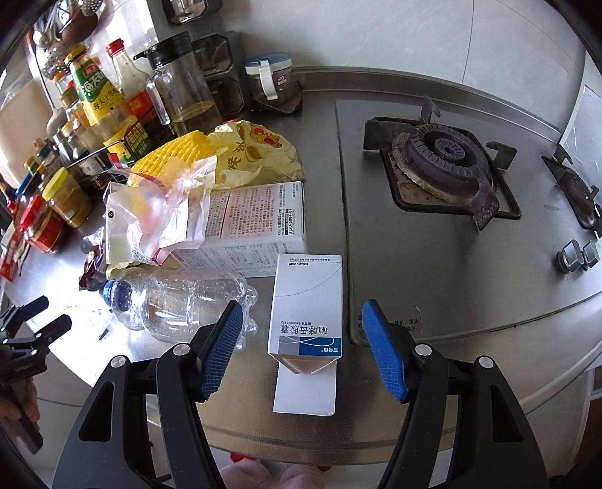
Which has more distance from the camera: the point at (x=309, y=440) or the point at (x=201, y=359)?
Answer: the point at (x=309, y=440)
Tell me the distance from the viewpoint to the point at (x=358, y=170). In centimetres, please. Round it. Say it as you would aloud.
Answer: twenty-five centimetres
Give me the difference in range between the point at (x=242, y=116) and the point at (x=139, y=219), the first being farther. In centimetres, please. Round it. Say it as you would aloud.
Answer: twenty-four centimetres
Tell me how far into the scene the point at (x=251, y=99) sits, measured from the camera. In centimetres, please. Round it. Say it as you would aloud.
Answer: thirty-four centimetres
